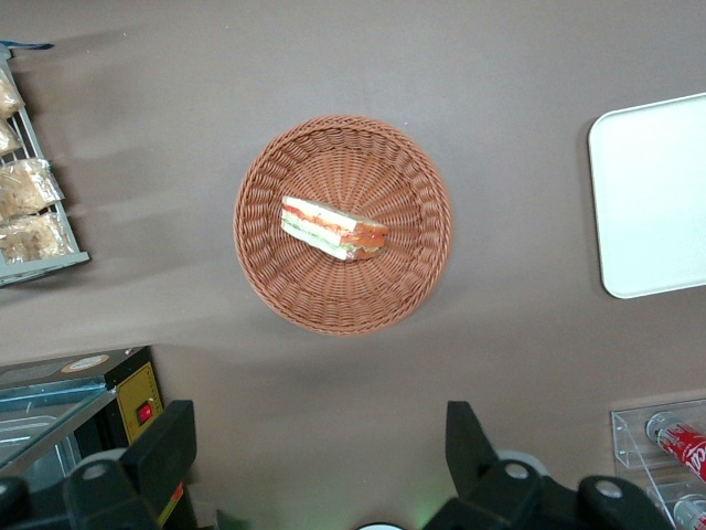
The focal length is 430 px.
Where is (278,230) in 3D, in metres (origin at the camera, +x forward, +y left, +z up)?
(0.622, 0.113, 0.059)

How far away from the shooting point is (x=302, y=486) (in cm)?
69.7

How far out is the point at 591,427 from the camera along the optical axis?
66.2 centimetres

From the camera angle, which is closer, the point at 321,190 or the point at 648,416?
the point at 321,190

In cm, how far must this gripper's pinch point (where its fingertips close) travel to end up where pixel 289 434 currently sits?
56.8

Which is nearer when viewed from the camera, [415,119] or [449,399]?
[415,119]

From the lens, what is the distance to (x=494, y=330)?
25.27 inches

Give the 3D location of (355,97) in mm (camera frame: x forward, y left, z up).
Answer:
(593, 0, 240)

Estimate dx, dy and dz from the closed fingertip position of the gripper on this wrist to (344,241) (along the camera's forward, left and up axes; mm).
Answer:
(338, 1, 87)

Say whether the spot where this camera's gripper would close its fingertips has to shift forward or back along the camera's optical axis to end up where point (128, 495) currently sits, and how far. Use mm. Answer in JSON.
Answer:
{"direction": "back", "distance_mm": 67}

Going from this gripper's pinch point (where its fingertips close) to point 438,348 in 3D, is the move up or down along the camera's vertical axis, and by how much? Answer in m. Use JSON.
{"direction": "down", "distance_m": 0.065}

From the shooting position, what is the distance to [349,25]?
578 millimetres

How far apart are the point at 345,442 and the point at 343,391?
0.284 ft

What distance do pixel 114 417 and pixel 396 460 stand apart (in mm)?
418

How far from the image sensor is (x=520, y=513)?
8.9 cm

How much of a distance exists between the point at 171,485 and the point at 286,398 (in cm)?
56.2

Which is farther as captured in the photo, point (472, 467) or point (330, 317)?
point (330, 317)

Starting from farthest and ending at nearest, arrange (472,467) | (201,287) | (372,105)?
(201,287) → (372,105) → (472,467)

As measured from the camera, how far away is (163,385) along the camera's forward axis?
2.220 ft

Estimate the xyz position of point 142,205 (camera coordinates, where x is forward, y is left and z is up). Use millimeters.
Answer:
(630, 315, 96)

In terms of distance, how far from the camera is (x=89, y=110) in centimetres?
60.9

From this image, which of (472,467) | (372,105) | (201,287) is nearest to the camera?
(472,467)

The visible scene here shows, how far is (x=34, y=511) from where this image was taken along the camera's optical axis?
9.8 centimetres

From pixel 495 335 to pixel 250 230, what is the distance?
1.282 feet

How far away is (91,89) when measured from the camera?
604 mm

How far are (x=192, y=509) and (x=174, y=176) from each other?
54.5cm

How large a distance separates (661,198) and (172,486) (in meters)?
0.697
